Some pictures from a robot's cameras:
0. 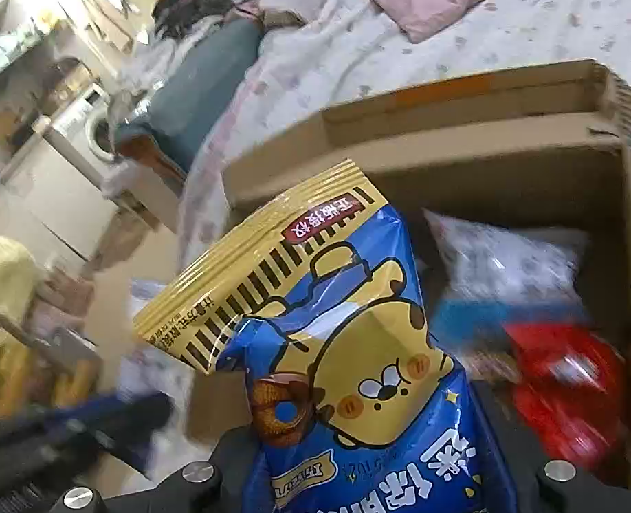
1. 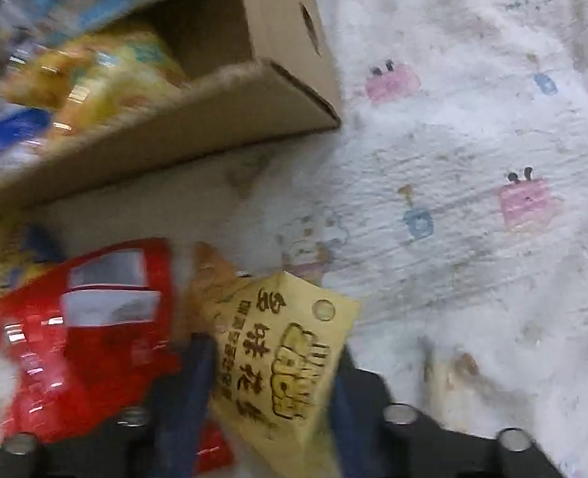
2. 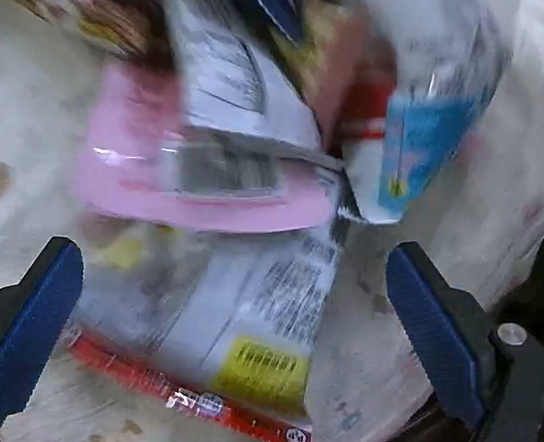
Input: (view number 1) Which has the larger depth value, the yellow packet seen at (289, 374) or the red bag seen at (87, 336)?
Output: The red bag.
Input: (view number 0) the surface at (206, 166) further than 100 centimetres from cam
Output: Nope.
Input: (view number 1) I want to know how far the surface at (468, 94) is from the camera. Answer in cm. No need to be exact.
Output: 13 centimetres.
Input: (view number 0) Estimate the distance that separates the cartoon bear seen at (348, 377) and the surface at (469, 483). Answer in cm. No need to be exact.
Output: 4 centimetres.
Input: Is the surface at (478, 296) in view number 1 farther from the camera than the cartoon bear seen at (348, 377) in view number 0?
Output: Yep.
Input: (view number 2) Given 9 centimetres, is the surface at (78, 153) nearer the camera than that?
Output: Nope.
